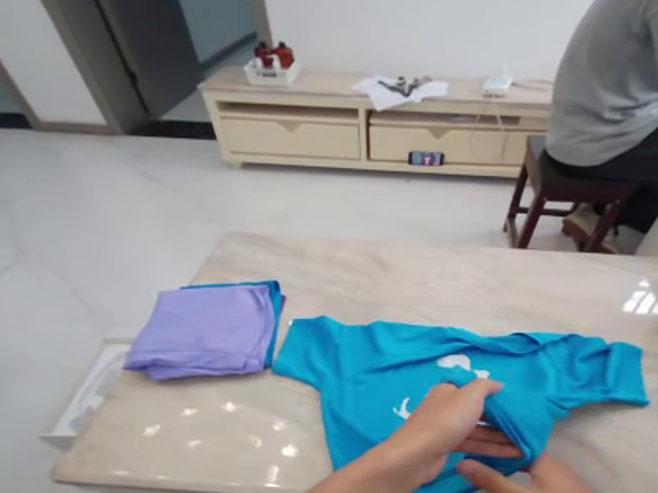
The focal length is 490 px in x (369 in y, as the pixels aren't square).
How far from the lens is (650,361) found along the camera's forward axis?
2.321 ft

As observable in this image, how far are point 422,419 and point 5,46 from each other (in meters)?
3.047

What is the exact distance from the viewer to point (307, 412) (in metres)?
0.676

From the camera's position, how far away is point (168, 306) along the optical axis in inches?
34.24

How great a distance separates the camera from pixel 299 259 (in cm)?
105.2

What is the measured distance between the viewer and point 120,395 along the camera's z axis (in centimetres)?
76.2

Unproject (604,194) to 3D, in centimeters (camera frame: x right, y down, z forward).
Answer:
(80.1, -19.9, 138.9)

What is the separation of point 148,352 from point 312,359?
24.6cm

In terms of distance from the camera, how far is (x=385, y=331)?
0.810 metres

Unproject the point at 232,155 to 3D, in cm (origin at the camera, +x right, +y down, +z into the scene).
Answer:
(-39.5, -49.2, 236.7)

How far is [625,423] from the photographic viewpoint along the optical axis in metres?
0.604

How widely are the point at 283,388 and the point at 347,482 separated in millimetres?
445

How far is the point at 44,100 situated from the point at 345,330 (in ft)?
8.834

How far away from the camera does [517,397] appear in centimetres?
38.6

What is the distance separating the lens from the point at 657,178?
1335 millimetres

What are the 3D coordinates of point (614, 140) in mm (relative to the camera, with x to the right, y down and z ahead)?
(759, -371, 1302)
